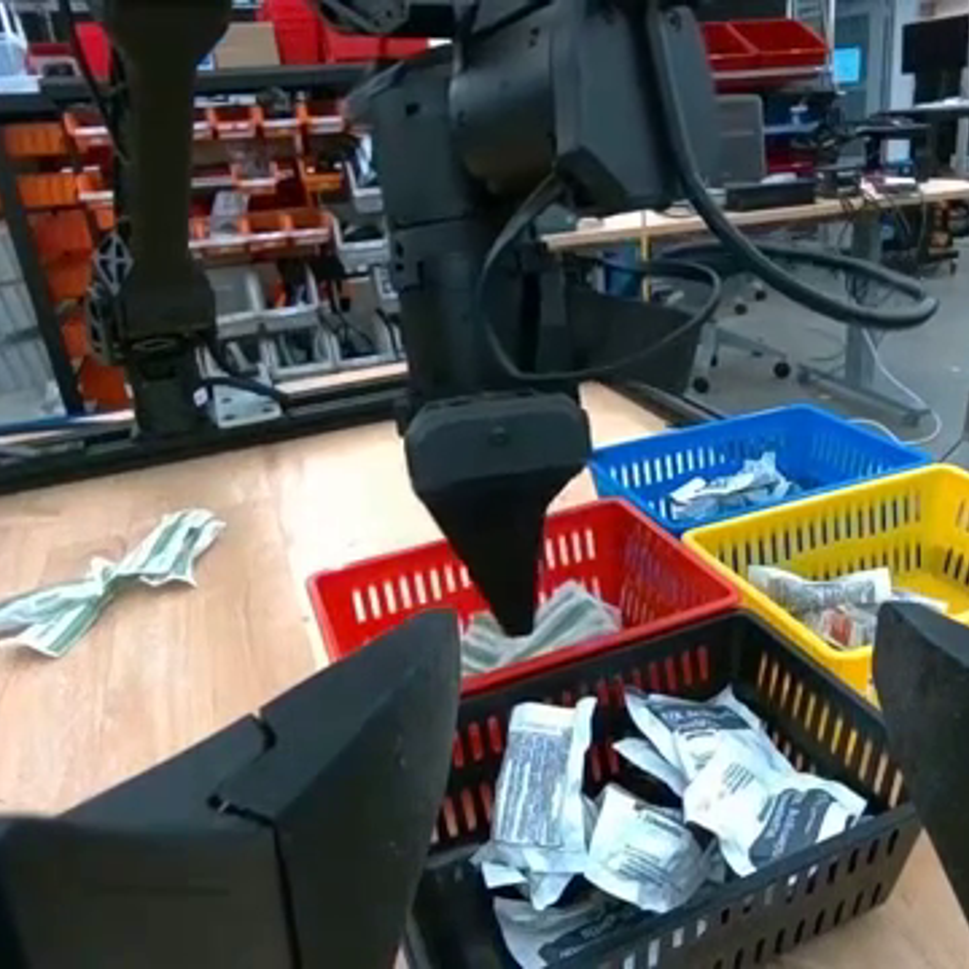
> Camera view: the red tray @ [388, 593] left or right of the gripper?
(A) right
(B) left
B
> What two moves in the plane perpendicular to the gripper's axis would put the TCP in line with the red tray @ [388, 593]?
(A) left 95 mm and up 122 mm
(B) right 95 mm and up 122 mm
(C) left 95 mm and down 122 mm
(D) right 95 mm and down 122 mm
C
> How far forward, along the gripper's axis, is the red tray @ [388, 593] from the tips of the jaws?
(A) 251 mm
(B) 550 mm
A
